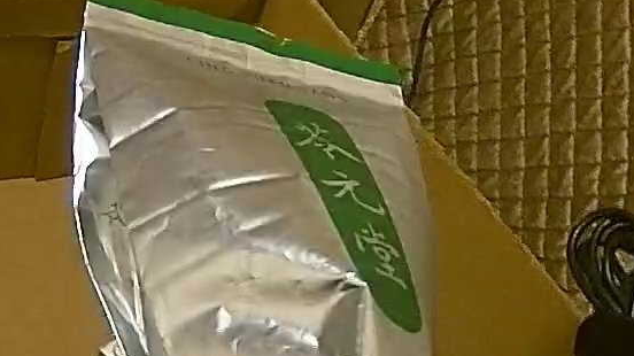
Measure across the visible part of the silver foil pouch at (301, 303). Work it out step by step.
Real size ≈ 5.5 cm
Endpoints: (104, 309), (432, 300)
Size in pixels = √((432 - 104)² + (309 - 300)²) = 328 px
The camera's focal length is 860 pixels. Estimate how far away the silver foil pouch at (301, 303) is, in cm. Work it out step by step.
Distance = focal length × real size / size in pixels = 860 × 5.5 / 328 = 14.4 cm
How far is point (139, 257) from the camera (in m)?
0.141
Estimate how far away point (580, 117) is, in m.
0.747
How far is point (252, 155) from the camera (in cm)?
15.1
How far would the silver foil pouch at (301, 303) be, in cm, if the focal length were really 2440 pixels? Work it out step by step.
Distance = focal length × real size / size in pixels = 2440 × 5.5 / 328 = 40.9 cm
